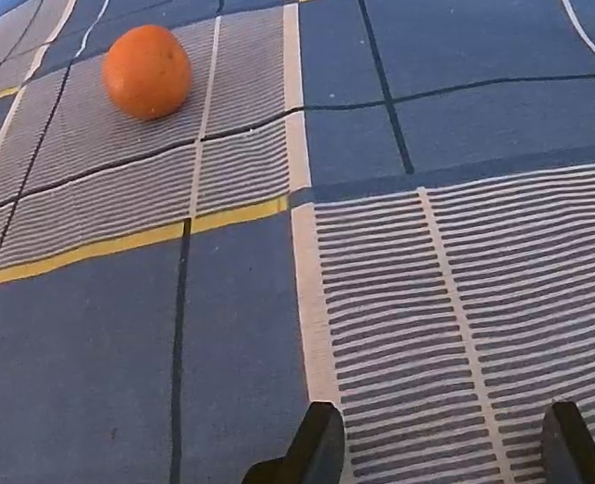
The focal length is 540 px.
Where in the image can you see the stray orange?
(148, 82)

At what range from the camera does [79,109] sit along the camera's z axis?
0.857ft

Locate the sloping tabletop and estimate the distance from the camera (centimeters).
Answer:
(542, 203), 15.2 centimeters

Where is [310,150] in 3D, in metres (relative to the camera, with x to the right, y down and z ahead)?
(0.004, -0.032, 0.190)

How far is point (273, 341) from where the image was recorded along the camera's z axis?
0.144m

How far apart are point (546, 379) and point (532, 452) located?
0.020 meters

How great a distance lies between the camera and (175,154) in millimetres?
211

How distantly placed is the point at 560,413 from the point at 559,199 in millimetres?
79

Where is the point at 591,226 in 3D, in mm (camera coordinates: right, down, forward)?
(85, -5, 142)

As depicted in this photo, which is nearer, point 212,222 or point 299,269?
point 299,269

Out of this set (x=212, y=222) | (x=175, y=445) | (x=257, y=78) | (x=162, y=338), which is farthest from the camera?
(x=257, y=78)

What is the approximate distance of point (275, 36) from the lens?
252 mm

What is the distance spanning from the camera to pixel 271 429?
0.128 m

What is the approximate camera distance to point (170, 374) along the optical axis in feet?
0.481

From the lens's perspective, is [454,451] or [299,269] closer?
[454,451]

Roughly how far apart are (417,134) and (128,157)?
0.120 meters

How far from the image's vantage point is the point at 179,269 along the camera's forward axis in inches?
6.75

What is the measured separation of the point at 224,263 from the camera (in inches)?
6.62

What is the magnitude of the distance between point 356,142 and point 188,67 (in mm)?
90
